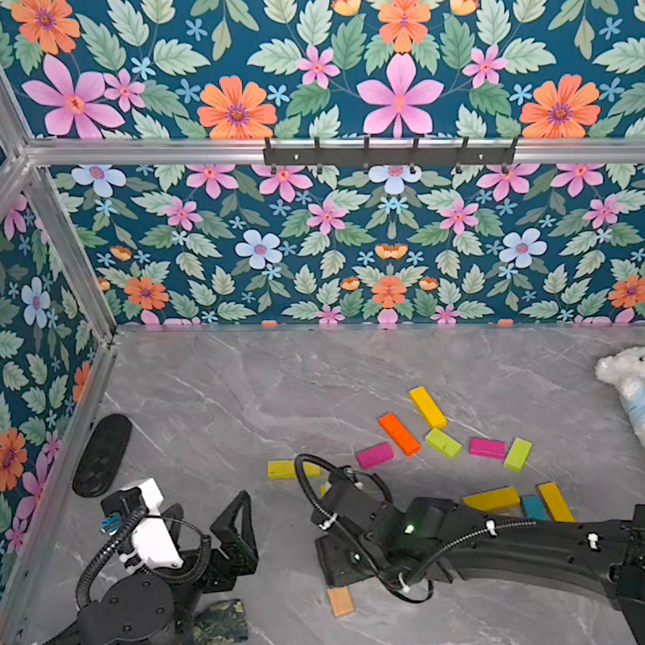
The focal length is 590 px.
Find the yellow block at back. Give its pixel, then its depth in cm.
(425, 404), 109.3 cm
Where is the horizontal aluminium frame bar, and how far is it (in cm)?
(34, 151), 94.7 cm
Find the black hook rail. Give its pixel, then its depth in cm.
(465, 155), 93.3 cm
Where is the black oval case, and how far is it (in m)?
(104, 450), 1.008 m
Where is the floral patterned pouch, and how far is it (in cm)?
(231, 622), 83.4 cm
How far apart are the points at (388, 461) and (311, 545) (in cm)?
19.9
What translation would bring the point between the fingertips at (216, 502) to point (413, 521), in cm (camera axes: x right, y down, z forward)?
22.1, 0.9, -5.6
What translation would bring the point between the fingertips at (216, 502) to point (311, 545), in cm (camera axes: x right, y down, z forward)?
8.9, 12.1, 25.6
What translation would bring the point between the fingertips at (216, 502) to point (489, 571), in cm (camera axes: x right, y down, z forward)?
28.5, 3.9, -12.7
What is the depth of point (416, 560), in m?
0.592
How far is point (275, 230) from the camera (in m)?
1.093
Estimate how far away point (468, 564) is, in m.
0.559
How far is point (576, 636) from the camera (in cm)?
84.7
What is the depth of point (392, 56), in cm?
85.1
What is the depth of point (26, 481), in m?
0.998
